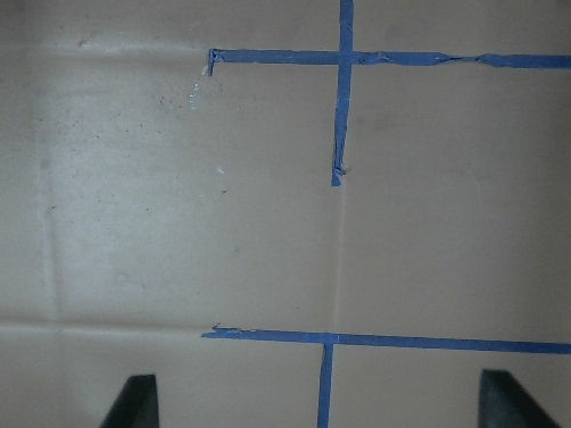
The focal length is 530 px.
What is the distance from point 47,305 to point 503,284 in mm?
401

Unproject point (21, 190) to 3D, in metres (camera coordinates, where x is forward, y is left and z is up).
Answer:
(0.446, 0.225, 0.020)

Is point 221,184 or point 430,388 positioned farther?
point 430,388

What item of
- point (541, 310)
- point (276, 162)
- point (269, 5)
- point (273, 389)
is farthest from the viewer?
point (273, 389)

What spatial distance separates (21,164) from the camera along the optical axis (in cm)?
44.0

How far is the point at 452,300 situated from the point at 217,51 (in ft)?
0.937

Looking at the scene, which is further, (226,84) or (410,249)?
(410,249)

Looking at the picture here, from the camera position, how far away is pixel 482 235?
443 millimetres

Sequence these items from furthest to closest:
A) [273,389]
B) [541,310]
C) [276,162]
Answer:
1. [273,389]
2. [541,310]
3. [276,162]

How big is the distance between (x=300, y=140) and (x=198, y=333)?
19.7cm

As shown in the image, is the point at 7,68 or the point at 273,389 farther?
the point at 273,389

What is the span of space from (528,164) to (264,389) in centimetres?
30.2

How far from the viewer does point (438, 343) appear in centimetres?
47.3

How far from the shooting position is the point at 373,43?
40.3 centimetres

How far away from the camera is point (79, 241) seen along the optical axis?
0.458 metres

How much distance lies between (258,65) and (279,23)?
0.116 feet

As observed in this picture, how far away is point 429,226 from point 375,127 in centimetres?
9.5

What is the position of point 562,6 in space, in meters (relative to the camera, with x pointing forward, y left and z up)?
(0.390, -0.206, 0.155)

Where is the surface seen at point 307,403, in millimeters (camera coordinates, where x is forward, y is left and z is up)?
(495, -20, -175)

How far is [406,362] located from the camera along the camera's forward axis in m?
0.479

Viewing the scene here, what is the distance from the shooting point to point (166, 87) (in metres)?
0.418

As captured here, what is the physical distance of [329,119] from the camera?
420 millimetres

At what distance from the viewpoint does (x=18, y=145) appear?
1.430 ft
